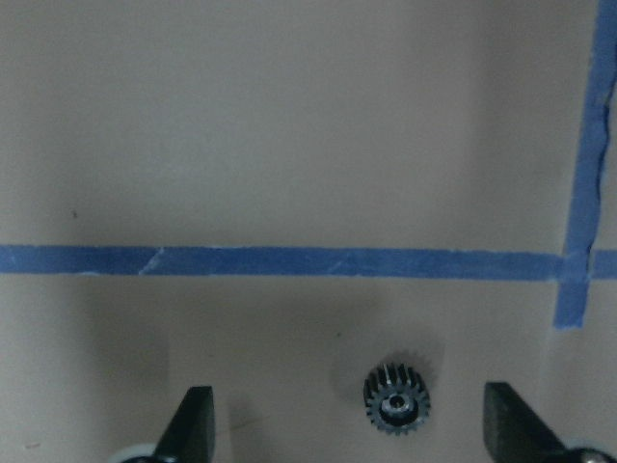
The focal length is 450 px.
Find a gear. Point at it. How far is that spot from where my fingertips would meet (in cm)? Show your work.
Where the fingertips would meet: at (345, 393), depth ≈ 16.0 cm
Gear: at (397, 400), depth ≈ 15.4 cm
Forward = object depth − fingertip depth = 15.4 − 16.0 = -0.6 cm
Right of the fingertips ≈ 1.7 cm
Down from the fingertips ≈ 0.0 cm
Total distance = √(forward² + right² + down²) = √((-0.6)² + 1.7² + 0.0²) = 1.8 cm
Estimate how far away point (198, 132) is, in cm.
13.9
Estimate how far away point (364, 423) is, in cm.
16.2
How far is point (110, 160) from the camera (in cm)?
14.2
